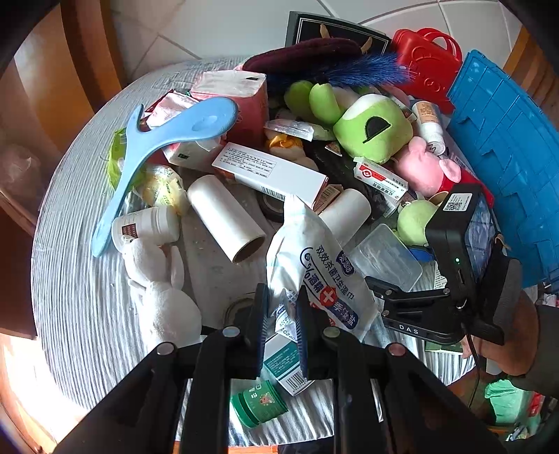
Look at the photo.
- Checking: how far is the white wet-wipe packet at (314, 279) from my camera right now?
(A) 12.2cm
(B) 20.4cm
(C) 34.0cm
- (A)
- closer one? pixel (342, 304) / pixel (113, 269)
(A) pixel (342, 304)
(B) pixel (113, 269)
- (A)
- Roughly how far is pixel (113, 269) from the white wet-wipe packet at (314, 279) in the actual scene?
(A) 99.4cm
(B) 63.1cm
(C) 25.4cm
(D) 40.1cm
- (C)
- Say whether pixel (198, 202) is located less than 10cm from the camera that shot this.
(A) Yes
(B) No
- (B)
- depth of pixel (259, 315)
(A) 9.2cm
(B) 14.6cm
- (A)
